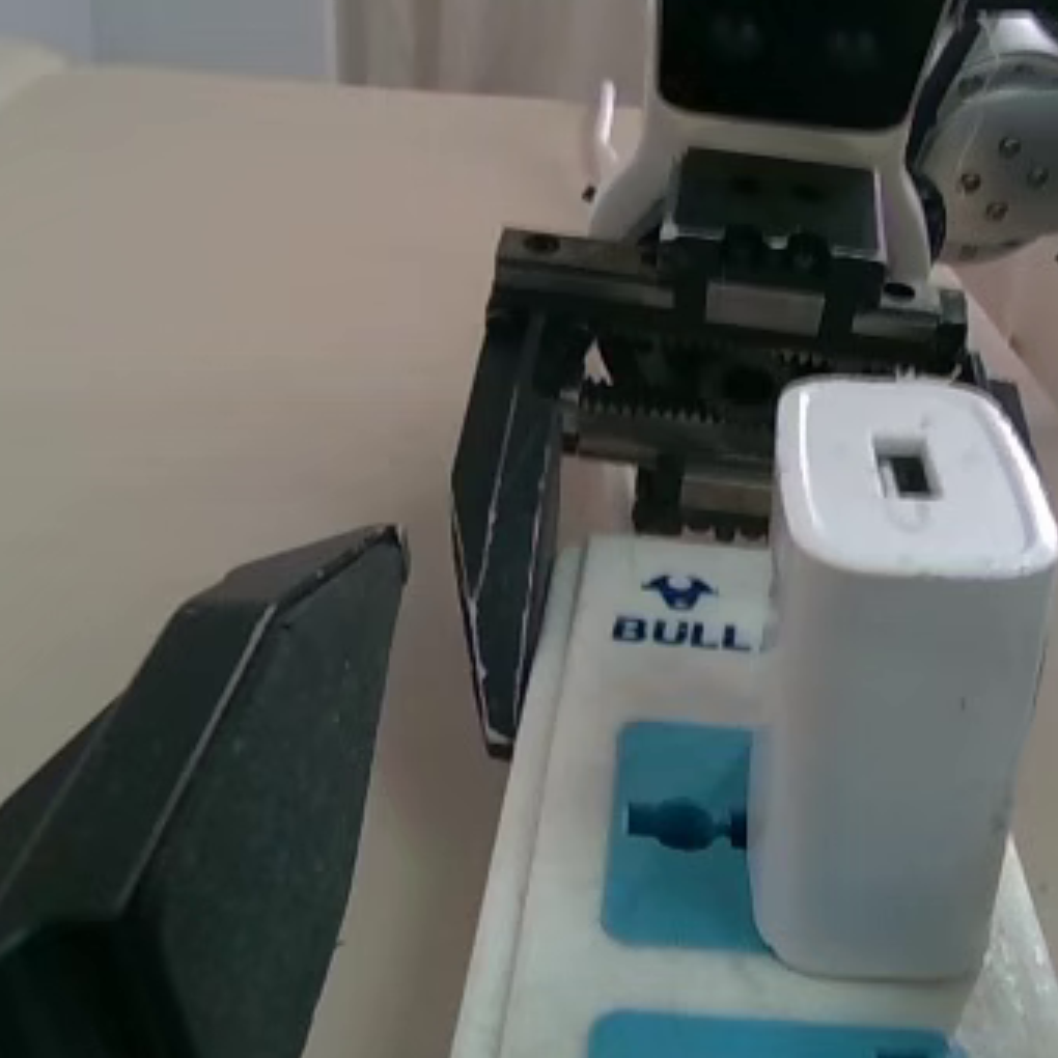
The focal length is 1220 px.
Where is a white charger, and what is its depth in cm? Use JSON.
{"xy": [910, 661], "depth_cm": 10.7}
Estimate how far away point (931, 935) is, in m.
0.12
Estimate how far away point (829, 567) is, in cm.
10.4
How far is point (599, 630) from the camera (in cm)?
16.8
